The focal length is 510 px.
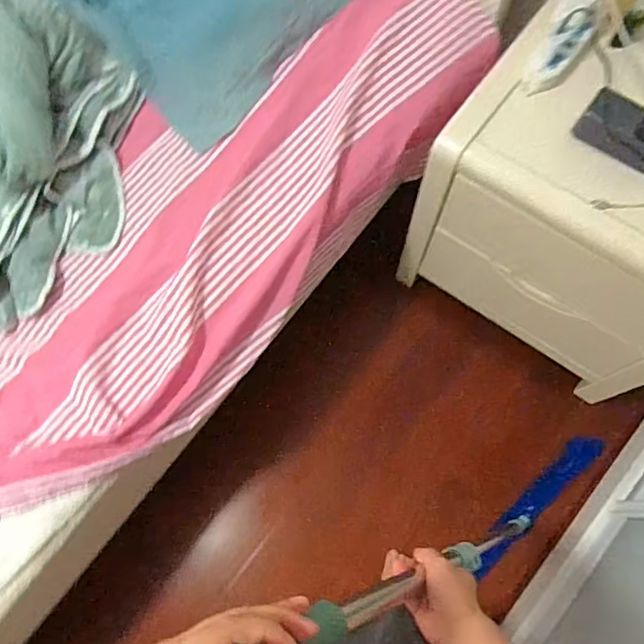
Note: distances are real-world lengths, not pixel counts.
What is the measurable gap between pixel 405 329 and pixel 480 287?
0.655 feet

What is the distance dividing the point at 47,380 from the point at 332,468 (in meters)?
0.737

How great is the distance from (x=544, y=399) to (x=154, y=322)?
3.201 ft

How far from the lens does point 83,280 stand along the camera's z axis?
83.5 centimetres

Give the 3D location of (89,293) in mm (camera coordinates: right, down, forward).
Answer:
(-388, -45, 831)

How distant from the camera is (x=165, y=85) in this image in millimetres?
943

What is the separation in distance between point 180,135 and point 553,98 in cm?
61.0

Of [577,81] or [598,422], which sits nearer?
[577,81]

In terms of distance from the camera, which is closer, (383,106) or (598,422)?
(383,106)

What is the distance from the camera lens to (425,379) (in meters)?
1.345

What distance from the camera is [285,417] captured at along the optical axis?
49.69 inches

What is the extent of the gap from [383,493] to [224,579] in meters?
0.450

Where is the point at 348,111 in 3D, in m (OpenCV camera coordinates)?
(0.038, -0.335, 0.908)

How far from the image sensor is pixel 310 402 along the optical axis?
4.235ft

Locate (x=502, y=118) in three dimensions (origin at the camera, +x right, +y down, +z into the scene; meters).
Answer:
(0.282, -0.315, 0.910)

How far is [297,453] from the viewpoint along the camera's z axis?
1263mm

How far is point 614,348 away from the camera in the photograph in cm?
122.9

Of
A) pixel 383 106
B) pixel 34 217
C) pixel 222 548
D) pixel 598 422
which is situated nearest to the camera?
pixel 34 217

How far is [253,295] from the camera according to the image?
873 mm

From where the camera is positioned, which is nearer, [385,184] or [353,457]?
[385,184]

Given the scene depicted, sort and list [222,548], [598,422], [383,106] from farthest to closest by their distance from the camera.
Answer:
[598,422] → [222,548] → [383,106]

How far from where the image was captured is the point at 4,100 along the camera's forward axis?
779 mm

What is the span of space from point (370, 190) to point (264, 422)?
59.3 centimetres
